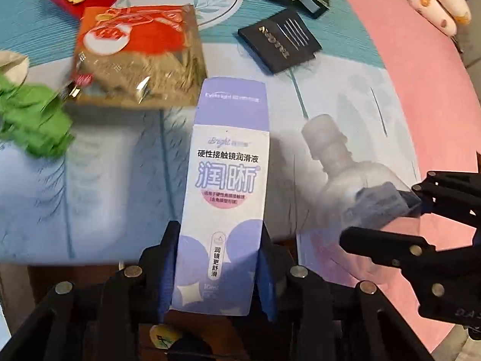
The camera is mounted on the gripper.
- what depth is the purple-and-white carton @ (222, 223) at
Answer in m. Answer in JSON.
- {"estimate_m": 0.090}
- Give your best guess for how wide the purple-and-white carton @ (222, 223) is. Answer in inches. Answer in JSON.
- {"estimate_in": 1.2}
